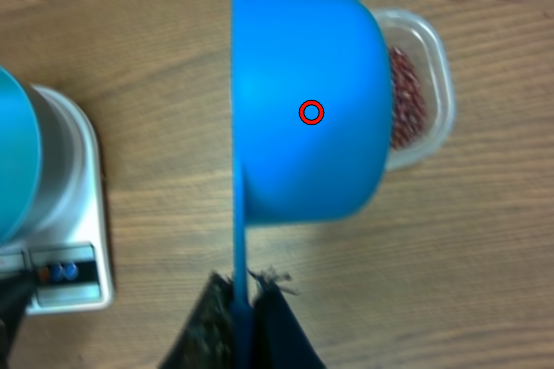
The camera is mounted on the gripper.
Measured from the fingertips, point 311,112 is 5 centimetres away.
